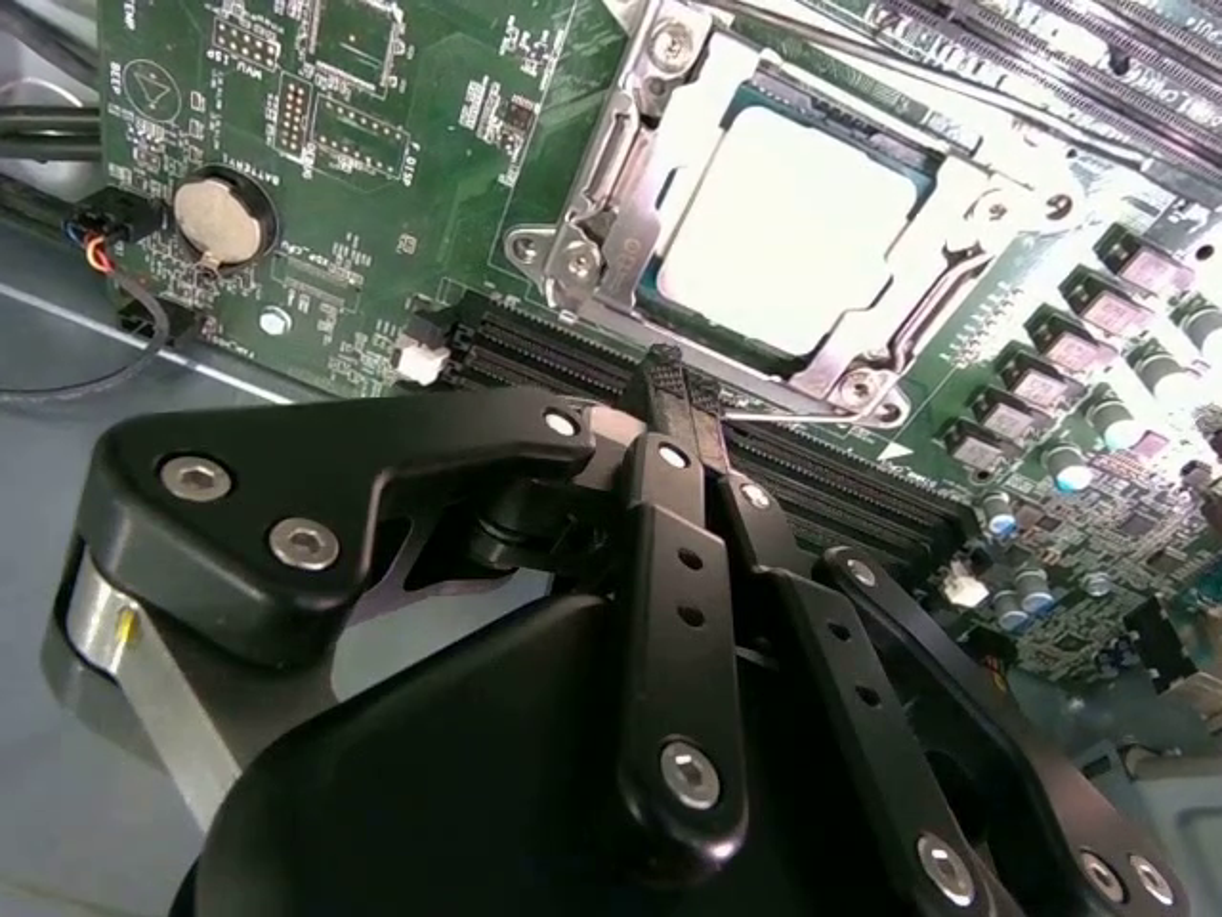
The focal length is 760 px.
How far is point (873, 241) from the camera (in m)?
0.151
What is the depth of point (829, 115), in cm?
13.9
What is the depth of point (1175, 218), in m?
0.147
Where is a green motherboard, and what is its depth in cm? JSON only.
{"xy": [365, 136], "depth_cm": 15.9}
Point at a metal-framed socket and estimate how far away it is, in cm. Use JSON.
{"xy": [611, 190], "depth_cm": 15.3}
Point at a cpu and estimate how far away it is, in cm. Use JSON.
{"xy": [795, 230], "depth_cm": 15.1}
